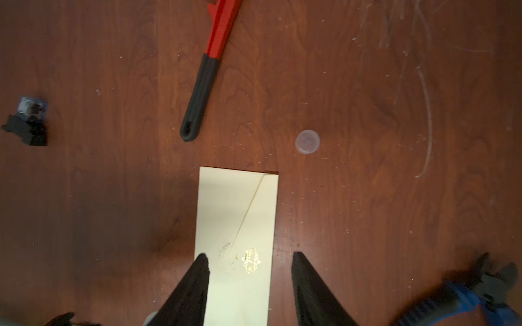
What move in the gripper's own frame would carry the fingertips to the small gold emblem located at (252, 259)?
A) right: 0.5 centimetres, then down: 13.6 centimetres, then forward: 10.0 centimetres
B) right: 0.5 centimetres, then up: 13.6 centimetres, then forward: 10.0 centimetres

A

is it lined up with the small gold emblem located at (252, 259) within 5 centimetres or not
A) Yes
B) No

B

